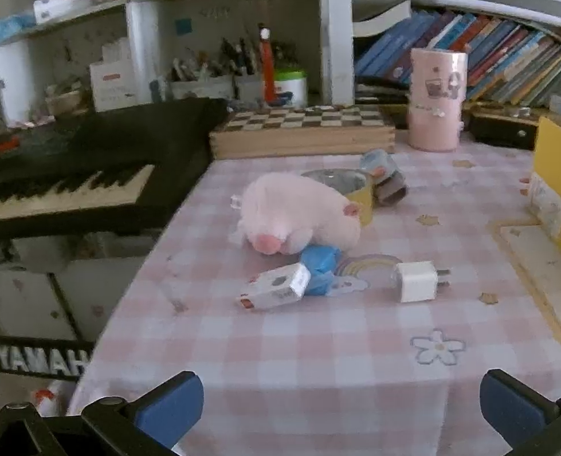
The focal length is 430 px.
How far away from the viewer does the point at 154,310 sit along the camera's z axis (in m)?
0.364

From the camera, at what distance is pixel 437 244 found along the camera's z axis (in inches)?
16.22

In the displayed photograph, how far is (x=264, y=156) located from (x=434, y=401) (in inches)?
19.26

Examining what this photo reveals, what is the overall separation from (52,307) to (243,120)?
863 mm

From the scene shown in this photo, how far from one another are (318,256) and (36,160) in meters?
0.645

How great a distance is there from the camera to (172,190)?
56.9 centimetres

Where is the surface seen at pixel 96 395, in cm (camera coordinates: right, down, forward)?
(-15.1, 12.8, 30.2)

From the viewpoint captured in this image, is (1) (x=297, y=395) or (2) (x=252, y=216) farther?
(2) (x=252, y=216)

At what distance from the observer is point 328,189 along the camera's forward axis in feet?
1.275

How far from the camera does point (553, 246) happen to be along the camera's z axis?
1.275ft

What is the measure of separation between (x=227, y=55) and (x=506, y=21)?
613 mm

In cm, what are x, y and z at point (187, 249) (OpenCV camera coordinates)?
(-10.0, 2.2, 45.2)

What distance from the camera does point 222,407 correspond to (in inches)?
11.46

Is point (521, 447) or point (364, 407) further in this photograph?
point (364, 407)

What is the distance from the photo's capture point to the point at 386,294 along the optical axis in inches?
13.79

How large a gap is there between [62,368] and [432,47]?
1.086 meters

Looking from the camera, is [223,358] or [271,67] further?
[271,67]

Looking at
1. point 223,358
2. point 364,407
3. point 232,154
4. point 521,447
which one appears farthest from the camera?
point 232,154

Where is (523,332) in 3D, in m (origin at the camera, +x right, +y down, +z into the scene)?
(0.188, 0.080, 0.288)

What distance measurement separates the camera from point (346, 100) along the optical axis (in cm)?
76.9

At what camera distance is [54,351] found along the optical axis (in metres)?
0.896

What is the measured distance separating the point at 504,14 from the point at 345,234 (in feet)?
2.234

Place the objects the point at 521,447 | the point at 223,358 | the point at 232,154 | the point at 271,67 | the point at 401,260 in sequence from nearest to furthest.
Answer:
the point at 521,447
the point at 223,358
the point at 401,260
the point at 232,154
the point at 271,67
